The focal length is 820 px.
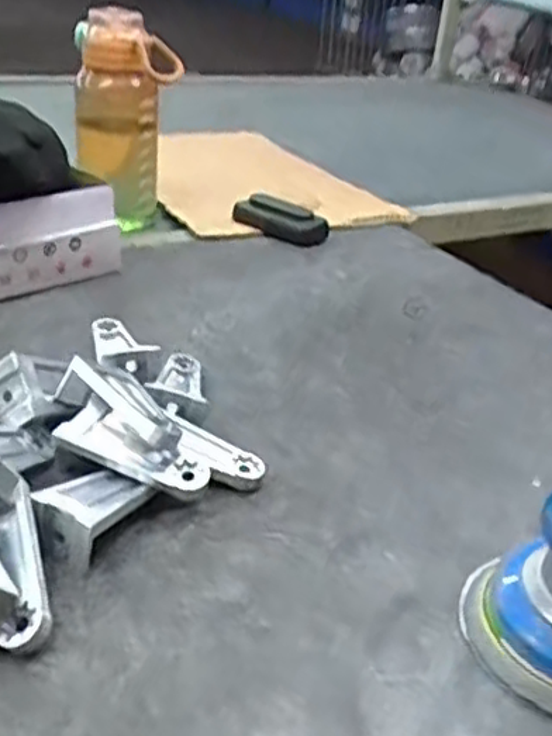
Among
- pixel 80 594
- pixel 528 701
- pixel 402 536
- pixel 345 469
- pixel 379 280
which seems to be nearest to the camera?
pixel 528 701

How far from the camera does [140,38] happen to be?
0.842m

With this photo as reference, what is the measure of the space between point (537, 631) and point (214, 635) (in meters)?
0.159

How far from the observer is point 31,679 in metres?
0.376

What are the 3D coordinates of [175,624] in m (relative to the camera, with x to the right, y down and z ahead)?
(-0.051, 0.130, 0.413)

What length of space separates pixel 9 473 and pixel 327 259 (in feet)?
1.620

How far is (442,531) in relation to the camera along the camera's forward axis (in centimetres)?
49.6

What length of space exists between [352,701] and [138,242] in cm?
59.0

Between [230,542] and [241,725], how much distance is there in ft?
0.401

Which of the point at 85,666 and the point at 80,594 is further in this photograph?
the point at 80,594

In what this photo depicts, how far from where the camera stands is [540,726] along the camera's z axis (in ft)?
1.234

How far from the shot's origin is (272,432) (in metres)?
0.571

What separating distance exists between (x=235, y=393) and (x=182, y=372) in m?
0.044

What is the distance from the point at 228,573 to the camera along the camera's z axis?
1.470ft

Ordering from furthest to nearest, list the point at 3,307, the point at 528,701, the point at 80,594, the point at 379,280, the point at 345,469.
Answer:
the point at 379,280
the point at 3,307
the point at 345,469
the point at 80,594
the point at 528,701

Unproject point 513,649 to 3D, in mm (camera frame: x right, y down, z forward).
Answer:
(117, 138, 395)

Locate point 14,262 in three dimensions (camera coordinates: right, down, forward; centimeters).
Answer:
(-22.1, -9.0, 70.2)

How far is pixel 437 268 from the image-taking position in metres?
0.864

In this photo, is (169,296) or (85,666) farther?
(169,296)

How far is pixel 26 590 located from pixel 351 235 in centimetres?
62.2

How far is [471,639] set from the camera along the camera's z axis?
41.4 centimetres

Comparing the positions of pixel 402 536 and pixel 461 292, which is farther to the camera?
pixel 461 292

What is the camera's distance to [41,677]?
377mm
